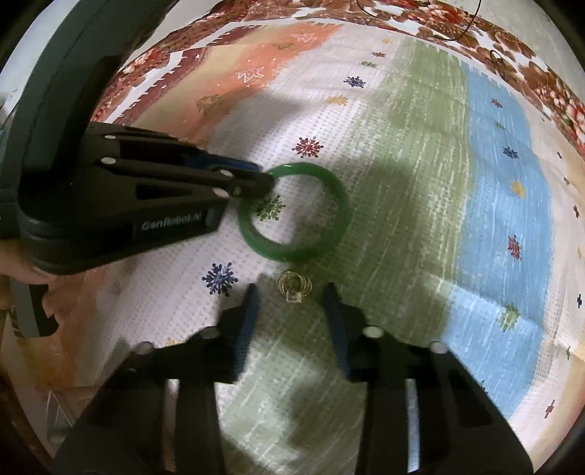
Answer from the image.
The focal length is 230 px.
Between the spot at pixel x=294, y=314 and the spot at pixel x=371, y=144, the one that lies farther from the camera is the spot at pixel x=371, y=144.
Between the spot at pixel x=234, y=209 and the spot at pixel x=350, y=254, the one that lies farther from the camera is the spot at pixel x=234, y=209.
Between the spot at pixel x=201, y=359 and the spot at pixel x=380, y=286, the one that lies farther from the camera is the spot at pixel x=380, y=286.
From the lens, the spot at pixel x=267, y=313 is about 12.3 cm away.
The actual distance between the spot at pixel x=380, y=286 and the spot at pixel x=350, y=254 is close to 2.6 cm.
Measured in 3D, the distance from the spot at pixel x=371, y=144 to the spot at pixel x=267, y=313 is 14.4 cm.
